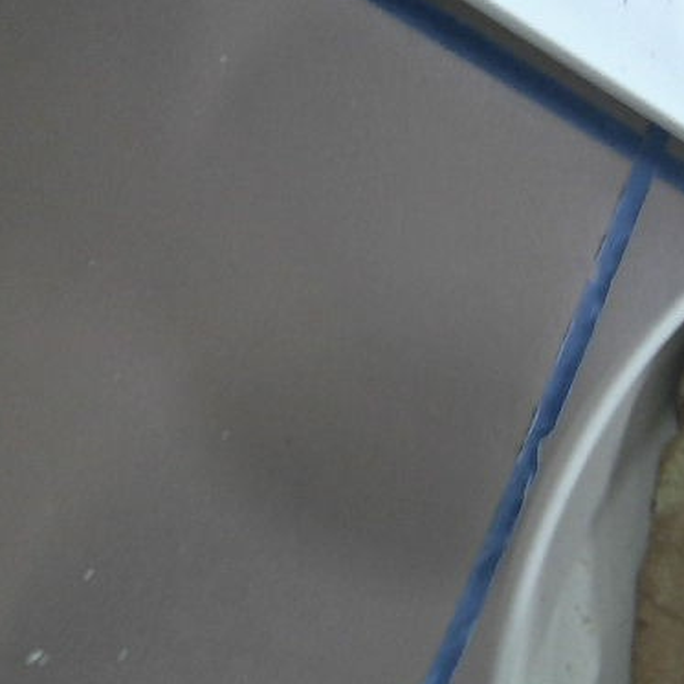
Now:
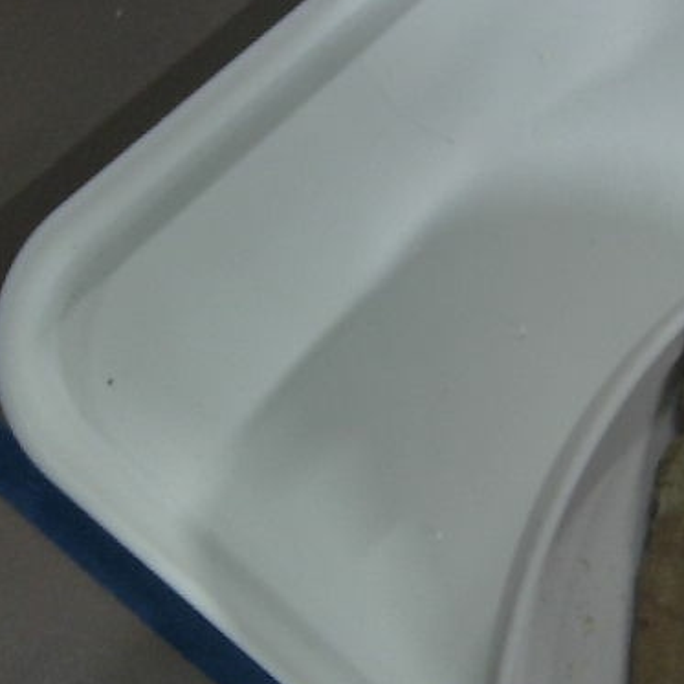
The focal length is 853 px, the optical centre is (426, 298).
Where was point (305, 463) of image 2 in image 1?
out of view
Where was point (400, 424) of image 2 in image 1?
out of view
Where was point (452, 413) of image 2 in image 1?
out of view
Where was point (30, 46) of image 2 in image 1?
out of view
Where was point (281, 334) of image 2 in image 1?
out of view
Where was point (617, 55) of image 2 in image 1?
out of view
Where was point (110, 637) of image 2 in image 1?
out of view
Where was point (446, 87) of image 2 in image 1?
out of view
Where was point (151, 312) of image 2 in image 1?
out of view
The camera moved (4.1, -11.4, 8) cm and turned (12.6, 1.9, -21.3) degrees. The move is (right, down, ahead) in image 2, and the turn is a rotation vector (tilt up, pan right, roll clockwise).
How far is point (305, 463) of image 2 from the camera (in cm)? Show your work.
Same point in image 1: out of view, so can't triangulate
Depth ≈ 18.4 cm
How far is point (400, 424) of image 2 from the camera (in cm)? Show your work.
Same point in image 1: out of view, so can't triangulate
Depth ≈ 19.3 cm
